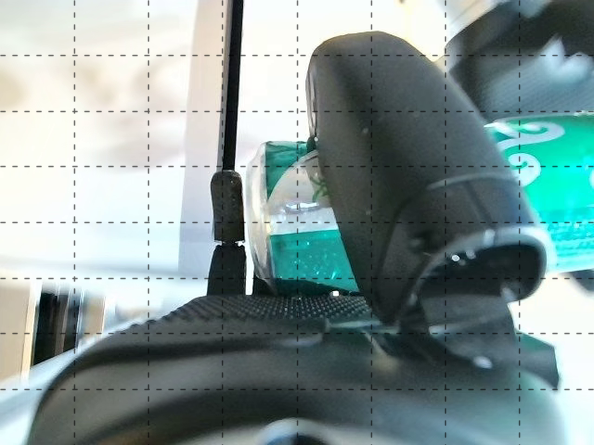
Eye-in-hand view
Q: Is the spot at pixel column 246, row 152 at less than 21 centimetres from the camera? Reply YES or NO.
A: NO
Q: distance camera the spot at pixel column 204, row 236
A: ~30.3 centimetres
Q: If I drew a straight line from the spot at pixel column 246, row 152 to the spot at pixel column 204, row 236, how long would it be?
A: ~10.0 centimetres
